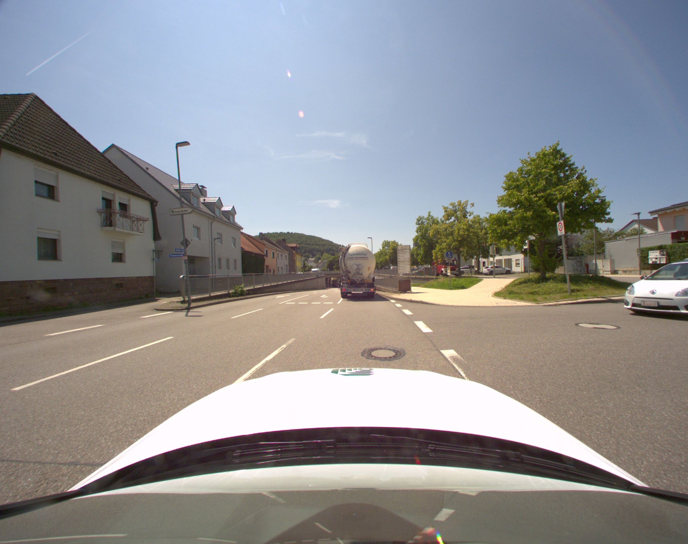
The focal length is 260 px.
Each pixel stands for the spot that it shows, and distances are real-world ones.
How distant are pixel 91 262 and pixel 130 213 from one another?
14.2ft

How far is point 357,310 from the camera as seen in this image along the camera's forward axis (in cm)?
1097

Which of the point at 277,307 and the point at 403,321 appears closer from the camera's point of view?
the point at 403,321

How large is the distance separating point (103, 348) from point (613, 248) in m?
38.7

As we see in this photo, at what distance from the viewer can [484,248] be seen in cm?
4592

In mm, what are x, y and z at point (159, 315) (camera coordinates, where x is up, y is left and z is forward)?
(-1817, 7715, 10481)

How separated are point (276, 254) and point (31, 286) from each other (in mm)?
44834

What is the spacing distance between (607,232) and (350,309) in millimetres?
37710

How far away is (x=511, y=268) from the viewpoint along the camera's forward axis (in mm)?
39365

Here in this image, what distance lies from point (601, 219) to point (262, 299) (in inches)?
831

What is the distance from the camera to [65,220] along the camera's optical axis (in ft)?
42.0

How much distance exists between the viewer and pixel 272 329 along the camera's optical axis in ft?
23.6

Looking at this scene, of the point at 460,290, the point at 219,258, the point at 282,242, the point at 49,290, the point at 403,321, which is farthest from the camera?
the point at 282,242

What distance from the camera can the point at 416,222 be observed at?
39.7 metres

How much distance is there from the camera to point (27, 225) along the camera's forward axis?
11246 millimetres

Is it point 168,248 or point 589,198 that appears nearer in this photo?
point 589,198

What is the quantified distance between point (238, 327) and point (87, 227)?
13339 mm

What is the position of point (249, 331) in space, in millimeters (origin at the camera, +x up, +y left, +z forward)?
(-1635, 2694, 6950)

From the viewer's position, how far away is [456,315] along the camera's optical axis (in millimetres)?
8620

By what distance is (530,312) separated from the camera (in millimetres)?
8366

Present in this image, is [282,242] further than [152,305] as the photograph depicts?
Yes

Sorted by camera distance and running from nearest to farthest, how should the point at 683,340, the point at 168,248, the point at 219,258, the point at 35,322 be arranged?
the point at 683,340 < the point at 35,322 < the point at 168,248 < the point at 219,258

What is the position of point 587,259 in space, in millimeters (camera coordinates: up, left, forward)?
(1278, -27445, 29567)
